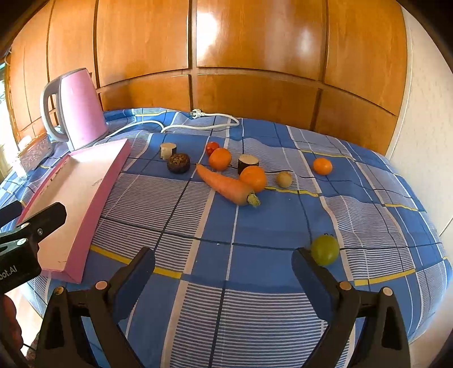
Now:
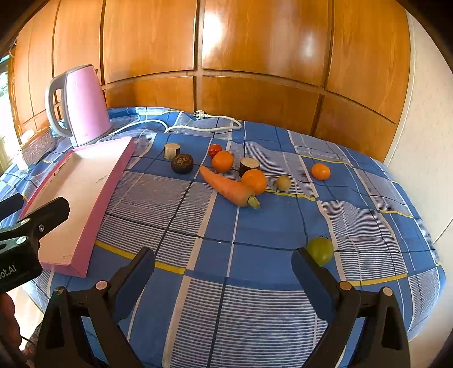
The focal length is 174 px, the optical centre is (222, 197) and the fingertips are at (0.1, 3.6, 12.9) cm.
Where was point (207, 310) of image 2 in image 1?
[205, 316]
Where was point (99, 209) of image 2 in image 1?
[94, 212]
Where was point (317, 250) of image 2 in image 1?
[322, 249]
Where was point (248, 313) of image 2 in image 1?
[248, 319]
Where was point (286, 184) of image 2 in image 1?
[287, 180]
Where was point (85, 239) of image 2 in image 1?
[79, 244]
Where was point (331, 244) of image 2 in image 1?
[337, 241]
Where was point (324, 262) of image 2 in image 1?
[330, 261]
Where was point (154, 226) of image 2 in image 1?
[150, 229]
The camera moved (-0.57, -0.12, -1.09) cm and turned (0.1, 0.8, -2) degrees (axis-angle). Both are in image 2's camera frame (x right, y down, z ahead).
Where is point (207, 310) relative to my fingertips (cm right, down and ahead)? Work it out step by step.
Same point in image 1: (205, 316)
Lens distortion: too large to triangulate
Estimated depth ≈ 13.3 cm
Right of the camera ≈ -1.4 cm
Down from the camera ≈ 10.2 cm
From the fingertips = (right, down, depth) - fingertips = (-1.4, 10.2, 13.3) - (0.1, 3.6, 12.9) = (-1.5, 6.6, 0.4) cm
Between the fingers? no
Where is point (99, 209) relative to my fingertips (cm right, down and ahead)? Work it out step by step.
Same point in image 1: (94, 212)
Lens distortion: too large to triangulate
Estimated depth ≈ 18.6 cm
Right of the camera ≈ -16.1 cm
Down from the camera ≈ 1.5 cm
From the fingertips = (right, down, depth) - fingertips = (-16.1, 1.5, 18.6) - (0.1, 3.6, 12.9) = (-16.2, -2.1, 5.7) cm
Between the fingers? no
